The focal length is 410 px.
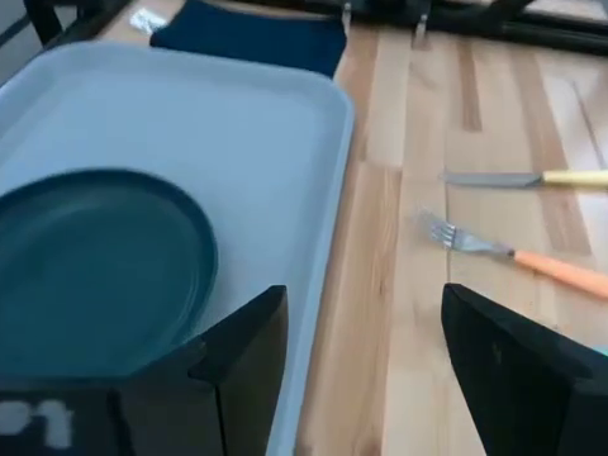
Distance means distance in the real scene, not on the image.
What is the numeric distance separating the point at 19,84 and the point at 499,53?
584mm

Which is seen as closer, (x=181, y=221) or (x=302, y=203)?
(x=181, y=221)

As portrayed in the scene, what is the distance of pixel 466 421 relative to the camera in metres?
0.27

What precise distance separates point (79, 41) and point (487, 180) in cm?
50.4

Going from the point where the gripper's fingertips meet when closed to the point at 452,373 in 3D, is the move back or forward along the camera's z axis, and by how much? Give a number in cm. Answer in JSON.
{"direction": "forward", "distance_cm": 18.0}

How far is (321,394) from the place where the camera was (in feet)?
0.92

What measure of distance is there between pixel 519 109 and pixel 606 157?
0.361ft

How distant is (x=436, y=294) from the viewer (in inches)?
12.86

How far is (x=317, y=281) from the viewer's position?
1.008 feet

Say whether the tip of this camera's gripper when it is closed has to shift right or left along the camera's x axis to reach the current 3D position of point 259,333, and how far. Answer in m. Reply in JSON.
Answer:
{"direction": "left", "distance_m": 0.026}

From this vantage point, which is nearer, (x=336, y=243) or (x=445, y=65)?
(x=336, y=243)

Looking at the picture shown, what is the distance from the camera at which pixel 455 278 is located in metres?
0.34

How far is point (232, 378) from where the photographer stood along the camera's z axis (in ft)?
0.20

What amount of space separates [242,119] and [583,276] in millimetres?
361

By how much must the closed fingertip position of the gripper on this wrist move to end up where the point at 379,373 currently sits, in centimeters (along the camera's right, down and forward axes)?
(3.6, 8.4, 18.0)

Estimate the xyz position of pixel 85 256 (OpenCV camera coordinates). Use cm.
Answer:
(-16.7, 2.2, 32.5)

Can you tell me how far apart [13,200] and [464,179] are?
0.39 m

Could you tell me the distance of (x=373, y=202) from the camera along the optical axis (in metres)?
0.39

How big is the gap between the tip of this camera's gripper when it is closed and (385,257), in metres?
0.24

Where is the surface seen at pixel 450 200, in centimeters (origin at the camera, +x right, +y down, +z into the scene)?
(14.2, -2.6, 38.9)

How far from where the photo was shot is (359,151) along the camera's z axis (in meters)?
0.43

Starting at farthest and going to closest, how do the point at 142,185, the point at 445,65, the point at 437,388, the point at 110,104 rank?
the point at 445,65 > the point at 110,104 > the point at 142,185 > the point at 437,388

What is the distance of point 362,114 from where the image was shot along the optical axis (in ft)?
1.52

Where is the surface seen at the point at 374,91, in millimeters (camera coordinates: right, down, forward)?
(86, -165, 492)

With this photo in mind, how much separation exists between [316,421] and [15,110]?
1.381ft

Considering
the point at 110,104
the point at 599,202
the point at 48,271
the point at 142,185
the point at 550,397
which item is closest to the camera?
the point at 550,397

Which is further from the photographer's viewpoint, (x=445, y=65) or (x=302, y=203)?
(x=445, y=65)
